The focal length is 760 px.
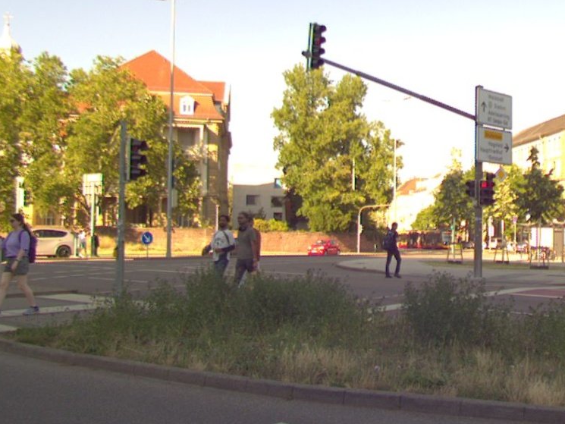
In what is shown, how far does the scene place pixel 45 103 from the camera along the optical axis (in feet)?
248

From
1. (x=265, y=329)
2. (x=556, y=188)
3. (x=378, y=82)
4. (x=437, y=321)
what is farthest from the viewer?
(x=556, y=188)

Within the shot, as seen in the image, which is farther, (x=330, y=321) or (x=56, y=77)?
(x=56, y=77)

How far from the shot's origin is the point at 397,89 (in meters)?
21.1

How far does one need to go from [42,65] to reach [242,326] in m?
74.8

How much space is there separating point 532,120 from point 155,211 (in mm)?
59194

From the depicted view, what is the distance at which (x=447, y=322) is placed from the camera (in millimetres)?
8421

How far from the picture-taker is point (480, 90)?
2364 centimetres

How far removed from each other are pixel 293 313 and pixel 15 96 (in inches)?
2742

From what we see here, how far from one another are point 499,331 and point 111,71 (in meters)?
74.0

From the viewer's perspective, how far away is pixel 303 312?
33.3ft

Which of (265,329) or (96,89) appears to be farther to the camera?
(96,89)

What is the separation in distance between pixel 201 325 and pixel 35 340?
1.94 meters

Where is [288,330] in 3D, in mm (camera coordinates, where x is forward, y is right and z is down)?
(9416, 112, 1408)

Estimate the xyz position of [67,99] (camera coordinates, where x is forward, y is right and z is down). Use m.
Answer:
(80.66, -20.95, -10.96)

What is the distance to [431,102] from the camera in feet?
73.1

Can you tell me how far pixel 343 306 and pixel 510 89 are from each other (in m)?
16.8

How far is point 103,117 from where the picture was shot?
75.6 metres

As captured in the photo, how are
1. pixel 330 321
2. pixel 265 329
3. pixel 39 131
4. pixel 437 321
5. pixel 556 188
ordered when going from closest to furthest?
1. pixel 437 321
2. pixel 330 321
3. pixel 265 329
4. pixel 556 188
5. pixel 39 131

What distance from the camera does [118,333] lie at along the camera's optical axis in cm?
914

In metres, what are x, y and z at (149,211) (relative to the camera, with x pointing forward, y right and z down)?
(79.48, -12.84, -0.08)

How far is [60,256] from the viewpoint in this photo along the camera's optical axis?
4328 centimetres

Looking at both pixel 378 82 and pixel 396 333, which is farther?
pixel 378 82
